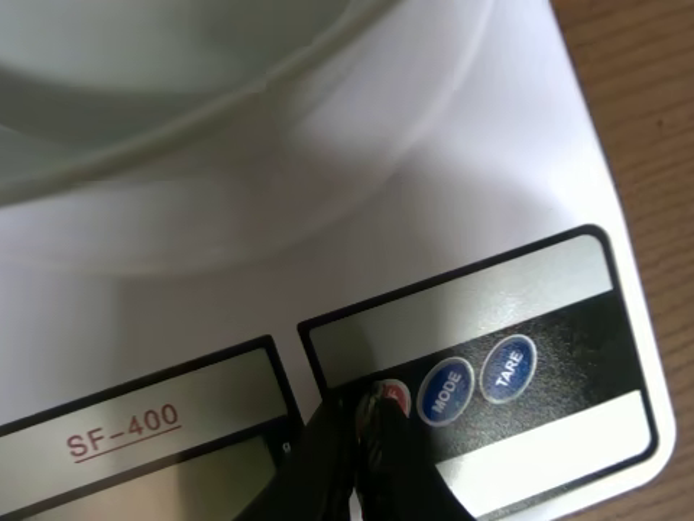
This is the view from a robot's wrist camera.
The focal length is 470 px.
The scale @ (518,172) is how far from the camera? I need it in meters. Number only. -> 0.096
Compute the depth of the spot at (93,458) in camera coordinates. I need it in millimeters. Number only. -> 95
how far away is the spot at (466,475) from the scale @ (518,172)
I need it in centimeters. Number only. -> 6.6
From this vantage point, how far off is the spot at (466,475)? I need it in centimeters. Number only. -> 10.1
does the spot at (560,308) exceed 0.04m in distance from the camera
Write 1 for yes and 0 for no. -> 1
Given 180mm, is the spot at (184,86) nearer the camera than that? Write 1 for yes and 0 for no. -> 1
